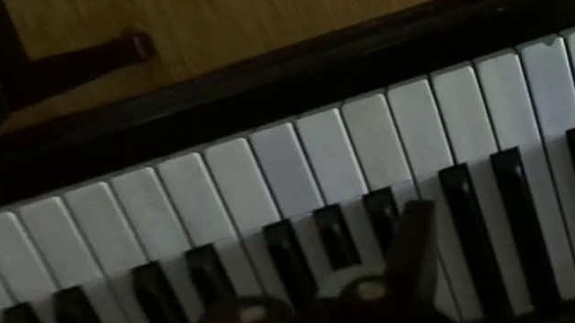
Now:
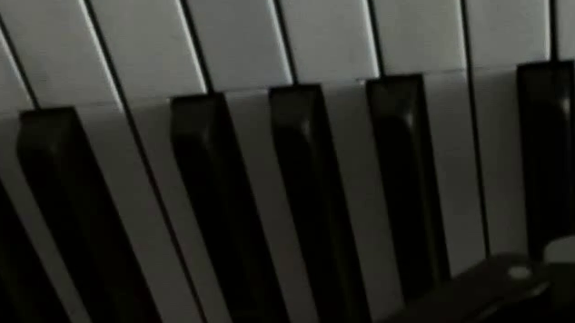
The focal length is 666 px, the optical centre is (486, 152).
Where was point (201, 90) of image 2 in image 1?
[277, 220]
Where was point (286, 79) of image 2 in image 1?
[320, 204]
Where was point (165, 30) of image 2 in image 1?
[256, 193]
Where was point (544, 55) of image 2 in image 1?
[450, 164]
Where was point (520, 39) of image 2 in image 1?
[435, 159]
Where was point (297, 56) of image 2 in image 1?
[325, 192]
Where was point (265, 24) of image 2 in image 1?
[306, 180]
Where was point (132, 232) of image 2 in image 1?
hidden
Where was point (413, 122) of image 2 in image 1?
[390, 213]
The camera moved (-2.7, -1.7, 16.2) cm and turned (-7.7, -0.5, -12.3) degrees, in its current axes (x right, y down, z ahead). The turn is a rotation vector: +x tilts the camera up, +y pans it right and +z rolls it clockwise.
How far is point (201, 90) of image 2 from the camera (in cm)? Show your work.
Same point in image 1: (277, 220)
Lens distortion: small
Without the rotation = (277, 220) rotated by (7.7, 0.5, 12.3) degrees = (283, 86)
Disparity in x = 283 − 201 = 82 px
Pixels from centre = 283 − 486 = -203 px
Depth = (focal length × move right − pixels from centre × move ahead) / disparity = (666 × (-2.7) − (-203) × 16.2) / 82 = (-1798.2 − (-3288.6)) / 82 = 1490.4 / 82 = 18.2 cm
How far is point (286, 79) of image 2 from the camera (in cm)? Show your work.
Same point in image 1: (320, 204)
Lens distortion: small
Without the rotation = (320, 204) rotated by (7.7, 0.5, 12.3) degrees = (328, 79)
Disparity in x = 328 − 286 = 42 px
Pixels from centre = 328 − 486 = -158 px
Depth = (focal length × move right − pixels from centre × move ahead) / disparity = (666 × (-2.7) − (-158) × 16.2) / 42 = (-1798.2 − (-2559.6)) / 42 = 761.4 / 42 = 18.1 cm
